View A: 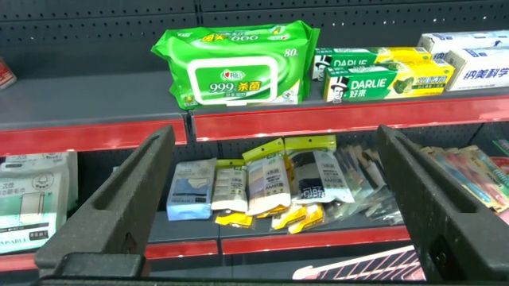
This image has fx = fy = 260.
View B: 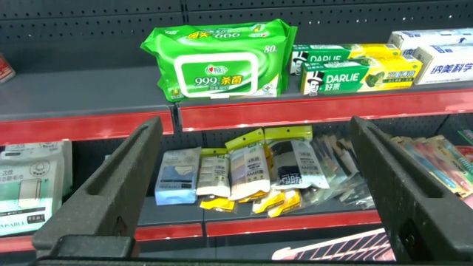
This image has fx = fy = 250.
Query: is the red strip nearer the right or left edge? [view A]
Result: left
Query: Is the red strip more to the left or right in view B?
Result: left
